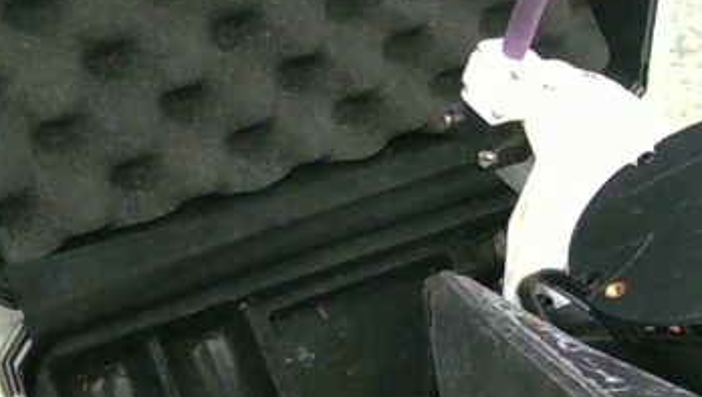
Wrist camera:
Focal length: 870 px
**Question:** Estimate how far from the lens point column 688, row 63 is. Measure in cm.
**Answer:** About 55.0 cm.

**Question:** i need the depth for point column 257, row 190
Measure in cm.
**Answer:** It's roughly 36.6 cm from the lens.

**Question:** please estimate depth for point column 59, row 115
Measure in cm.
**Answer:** Point column 59, row 115 sits about 30.9 cm away.

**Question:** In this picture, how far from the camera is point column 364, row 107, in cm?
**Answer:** Roughly 38.1 cm from the viewpoint.

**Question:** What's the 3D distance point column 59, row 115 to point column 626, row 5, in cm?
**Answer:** Roughly 26.6 cm in a straight line.

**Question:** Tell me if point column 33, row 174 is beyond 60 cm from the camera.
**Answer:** Nope

